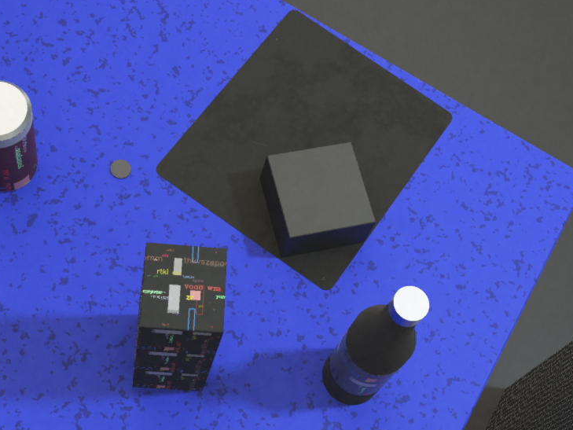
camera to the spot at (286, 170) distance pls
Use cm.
110.4 cm
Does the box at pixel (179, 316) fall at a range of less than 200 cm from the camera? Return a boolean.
true
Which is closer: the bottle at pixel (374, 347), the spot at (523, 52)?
the bottle at pixel (374, 347)
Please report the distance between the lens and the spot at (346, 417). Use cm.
107.1 cm
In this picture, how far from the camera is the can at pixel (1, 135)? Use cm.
100.0 cm
